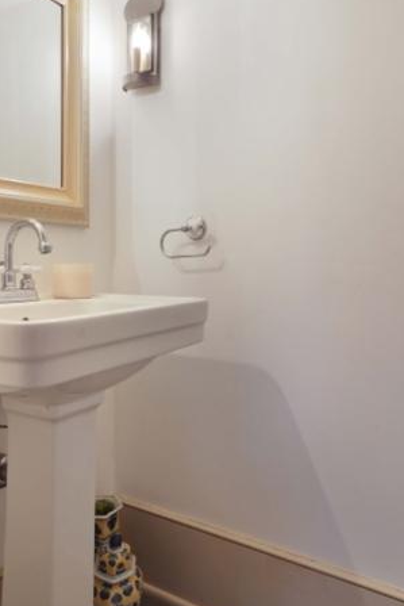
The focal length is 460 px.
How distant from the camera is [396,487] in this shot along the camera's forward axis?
3.80 feet

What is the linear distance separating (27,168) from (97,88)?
0.42 meters

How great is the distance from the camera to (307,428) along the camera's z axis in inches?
49.6

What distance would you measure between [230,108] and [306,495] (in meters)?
1.11

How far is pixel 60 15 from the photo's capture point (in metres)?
1.33

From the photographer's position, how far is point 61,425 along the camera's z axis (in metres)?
0.94

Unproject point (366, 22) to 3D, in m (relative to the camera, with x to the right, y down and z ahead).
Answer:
(0.40, -0.69, 1.12)

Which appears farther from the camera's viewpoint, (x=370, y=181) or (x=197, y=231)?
(x=197, y=231)

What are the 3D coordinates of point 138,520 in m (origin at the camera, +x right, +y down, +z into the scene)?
(-0.21, 0.72, 1.54)

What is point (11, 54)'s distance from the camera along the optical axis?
122 cm

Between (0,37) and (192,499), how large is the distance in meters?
1.45

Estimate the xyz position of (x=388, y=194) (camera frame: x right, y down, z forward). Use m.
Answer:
(0.45, -0.26, 1.12)

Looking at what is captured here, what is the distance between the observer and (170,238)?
4.75 feet

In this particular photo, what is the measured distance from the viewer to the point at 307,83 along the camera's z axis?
1.20m

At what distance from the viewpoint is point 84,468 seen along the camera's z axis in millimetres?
1013

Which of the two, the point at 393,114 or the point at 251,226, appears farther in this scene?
the point at 251,226

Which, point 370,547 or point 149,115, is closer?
point 370,547

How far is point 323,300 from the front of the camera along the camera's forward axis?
3.99 feet

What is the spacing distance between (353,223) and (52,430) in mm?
862

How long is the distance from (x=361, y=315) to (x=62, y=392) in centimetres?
75

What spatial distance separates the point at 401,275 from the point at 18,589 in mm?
1133
